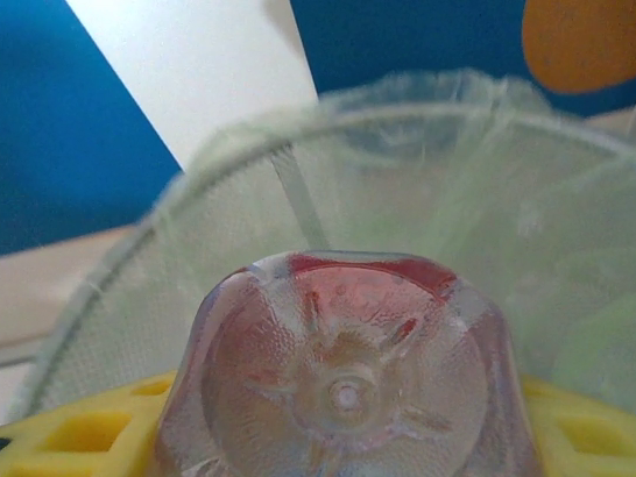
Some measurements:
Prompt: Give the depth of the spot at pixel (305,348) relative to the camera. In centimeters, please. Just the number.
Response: 7.2

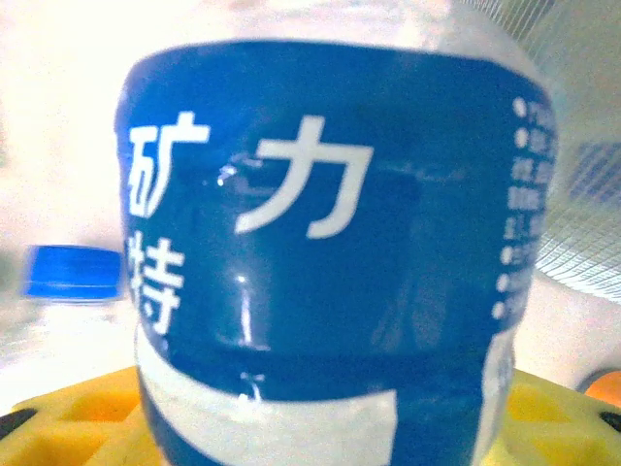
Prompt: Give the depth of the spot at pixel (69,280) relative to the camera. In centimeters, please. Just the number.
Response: 12.9

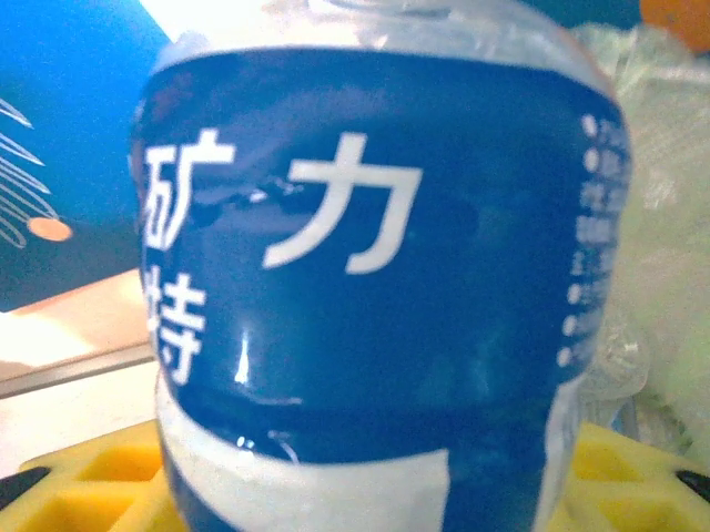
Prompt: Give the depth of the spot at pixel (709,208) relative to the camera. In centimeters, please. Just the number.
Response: 17.4

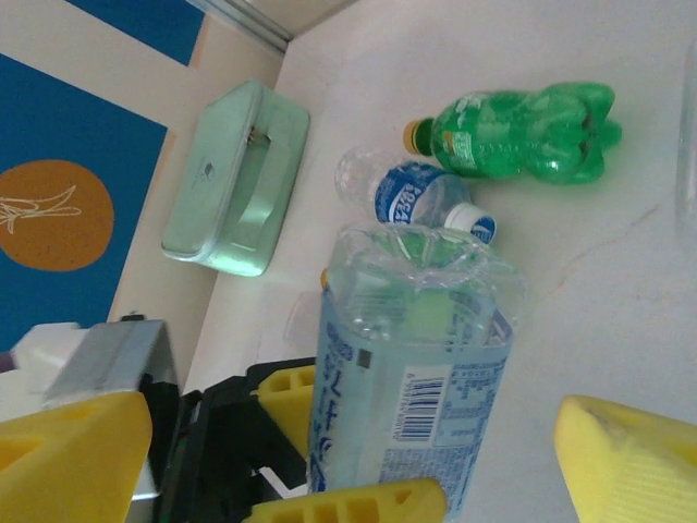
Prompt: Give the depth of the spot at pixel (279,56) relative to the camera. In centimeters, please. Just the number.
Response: 79.4

